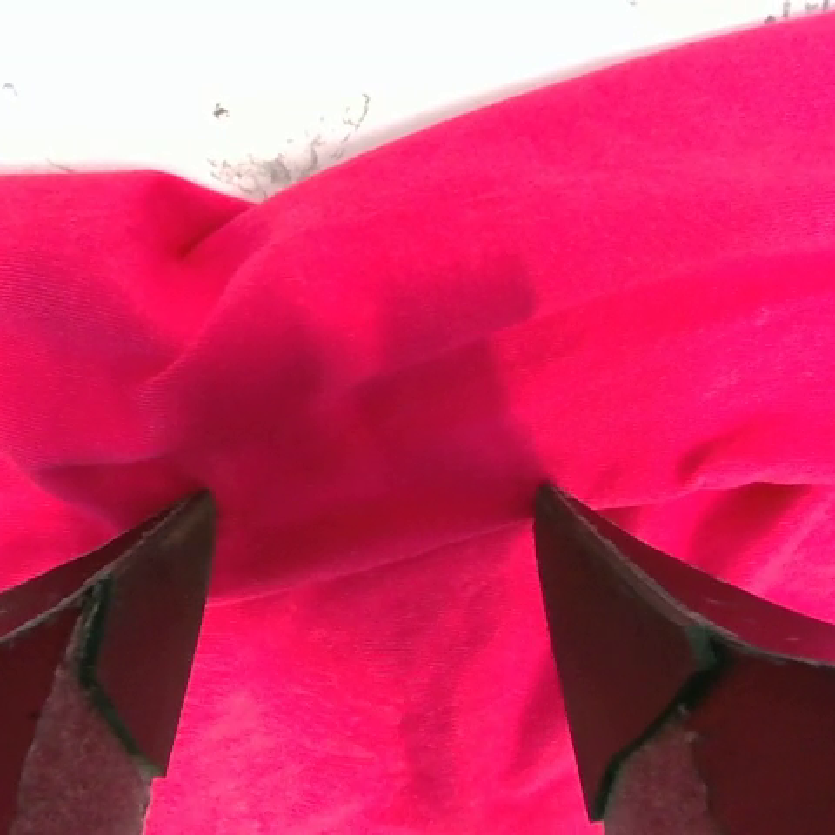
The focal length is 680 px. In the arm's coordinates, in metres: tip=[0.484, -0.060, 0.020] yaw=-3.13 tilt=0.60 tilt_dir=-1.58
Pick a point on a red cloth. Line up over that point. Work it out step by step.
Red cloth: pixel (634, 286)
Where the gripper would land: (370, 505)
Offset right in the picture: about 0.050 m
Offset up in the picture: about 0.048 m
Picture right, in the arm's axes = (cos(yaw), sin(yaw)) = (cos(-3.13), sin(-3.13)) = (-1.000, -0.012)
Picture up, in the arm's axes = (-sin(yaw), cos(yaw)) = (0.012, -1.000)
Move = offset right * picture right + offset up * picture up = 0.050 * (-1.000, -0.012) + 0.048 * (0.012, -1.000) = (-0.049, -0.049) m
New position = tip + move = (0.484, -0.060) + (-0.049, -0.049) = (0.435, -0.109) m
Length of the move = sqrt((-0.049)^2 + (-0.049)^2) = 0.069 m
Lined up to begin with (within 0.02 m)? 0.069 >= 0.02, so no
